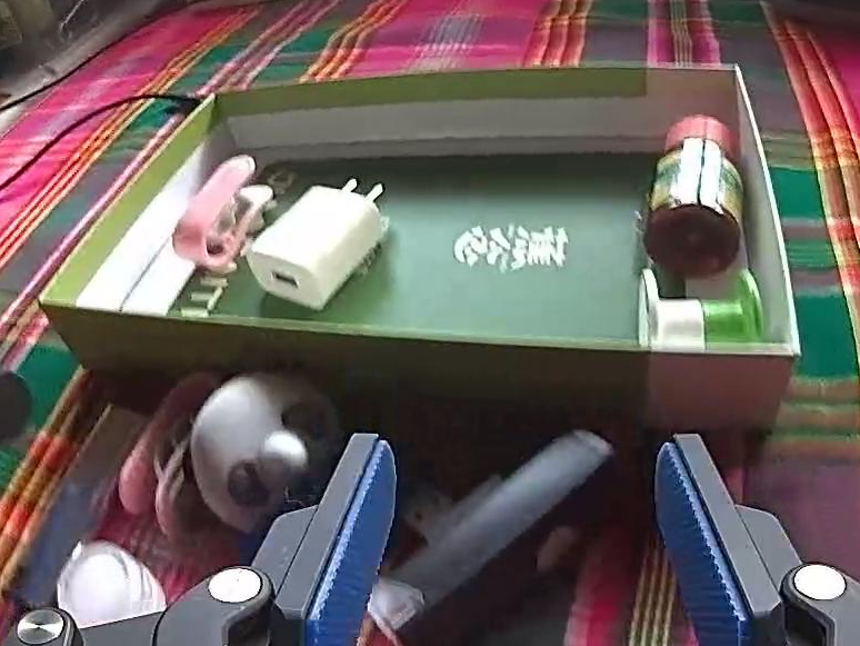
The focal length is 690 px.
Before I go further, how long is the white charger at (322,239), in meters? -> 0.048 meters
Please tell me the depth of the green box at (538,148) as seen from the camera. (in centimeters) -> 28.4 centimeters
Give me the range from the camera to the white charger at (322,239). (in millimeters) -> 225 millimeters
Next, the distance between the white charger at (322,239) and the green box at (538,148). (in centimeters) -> 10.4 centimeters
